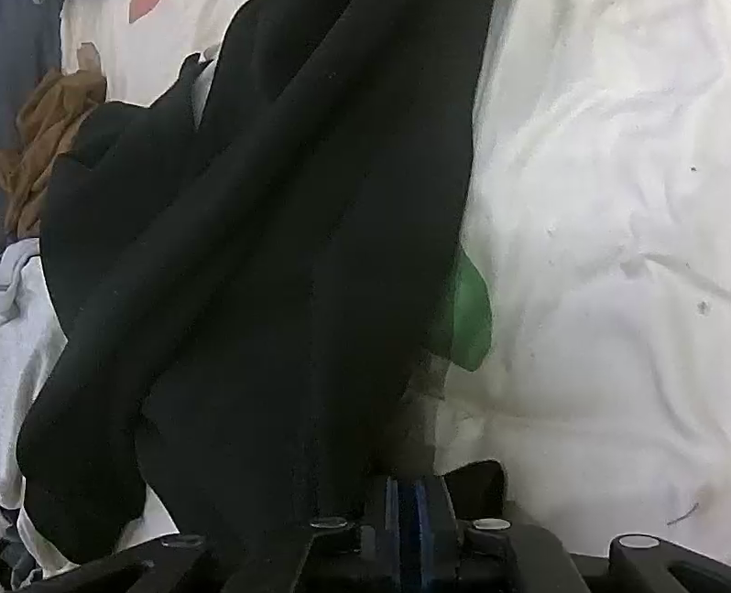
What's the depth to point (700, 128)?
22.0 centimeters
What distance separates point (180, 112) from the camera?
41.0 centimeters
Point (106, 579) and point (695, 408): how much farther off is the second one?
12.2 centimeters
